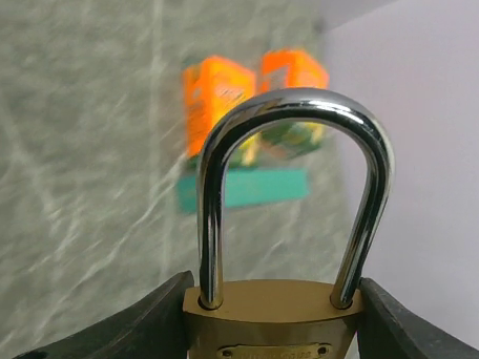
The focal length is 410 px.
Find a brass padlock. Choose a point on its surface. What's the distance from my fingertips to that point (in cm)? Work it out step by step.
Where the fingertips would meet: at (278, 284), depth ≈ 14.9 cm
Brass padlock: at (255, 332), depth ≈ 11.8 cm
Forward = object depth − fingertip depth = 11.8 − 14.9 = -3.1 cm
Right of the fingertips ≈ -0.5 cm
Down from the fingertips ≈ 1.0 cm
Total distance = √(forward² + right² + down²) = √((-3.1)² + (-0.5)² + 1.0²) = 3.3 cm
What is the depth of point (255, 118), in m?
0.081
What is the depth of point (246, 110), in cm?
8.1
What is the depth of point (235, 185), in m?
0.463
